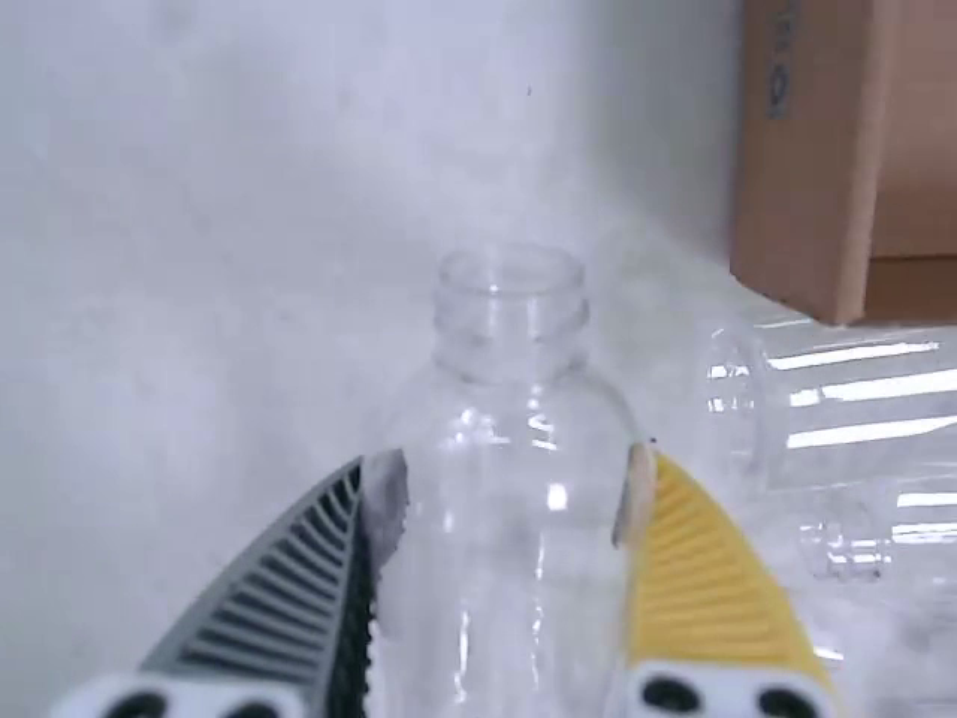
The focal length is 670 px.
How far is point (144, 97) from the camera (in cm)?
14.8
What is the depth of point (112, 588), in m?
0.194
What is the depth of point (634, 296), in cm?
16.2
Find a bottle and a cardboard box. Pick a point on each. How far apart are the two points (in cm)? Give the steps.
Bottle: pixel (500, 605), depth ≈ 10.1 cm
Cardboard box: pixel (845, 213), depth ≈ 10.0 cm
Gap in the image plane ≈ 7.7 cm
Depth gap = 10.1 − 10.0 = 0.1 cm
Total distance = √(gap in the image plane² + depth gap²) = √(7.7² + 0.1²) = 7.7 cm
